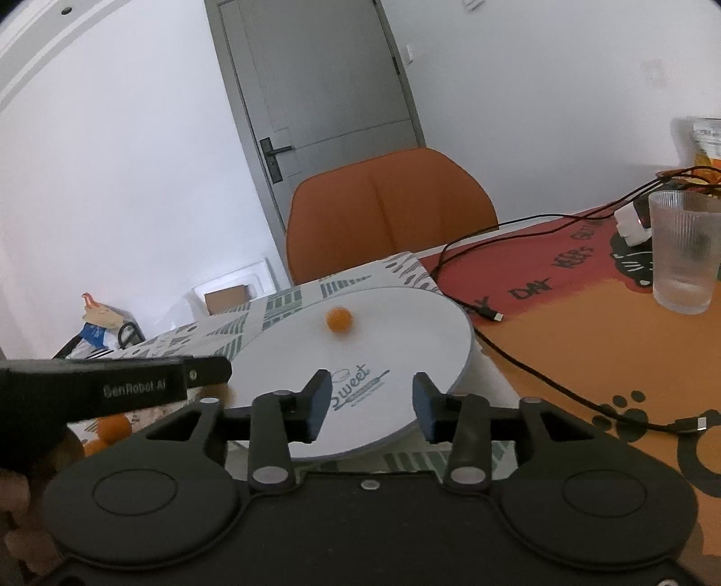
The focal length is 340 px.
the spot at 87,316 or the spot at 485,29 nearer to camera
Answer: the spot at 485,29
How far into the scene is the spot at 416,46, counting from the camera?
Answer: 1.21 m
Based on this photo, what's the distance between the spot at 244,312 and the spot at 104,166?
Answer: 1.73 m
Need depth of the spot at 244,312 from the camera.
Answer: 0.50 m
Is it more than 1 m from the camera to the spot at 171,112?
Answer: yep
What's the range from the camera to the spot at 104,166?
Answer: 1.34 m
The spot at 430,167 is how far from the camera?
Answer: 0.76 m
How long would a straight line from the spot at 485,29 to the spot at 430,167 be?
Answer: 0.54 m
